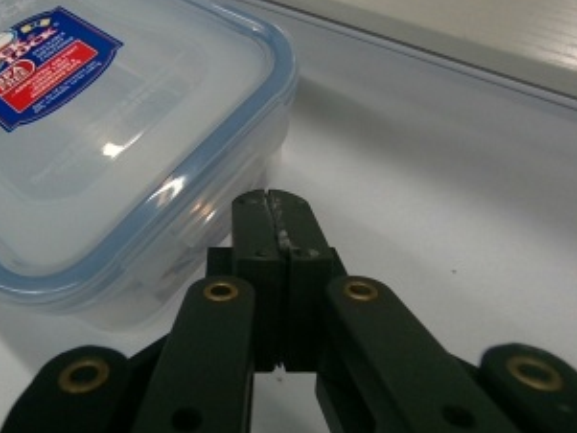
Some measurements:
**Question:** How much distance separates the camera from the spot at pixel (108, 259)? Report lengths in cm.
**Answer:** 7.9 cm.

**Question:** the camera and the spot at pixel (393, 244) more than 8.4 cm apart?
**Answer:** Yes.

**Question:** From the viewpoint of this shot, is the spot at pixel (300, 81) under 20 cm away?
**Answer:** Yes.

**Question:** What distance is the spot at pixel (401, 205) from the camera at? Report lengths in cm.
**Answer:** 13.7 cm.

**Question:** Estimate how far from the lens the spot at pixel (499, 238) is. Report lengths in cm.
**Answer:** 13.0 cm.

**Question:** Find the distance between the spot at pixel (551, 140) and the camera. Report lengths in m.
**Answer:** 0.147 m.

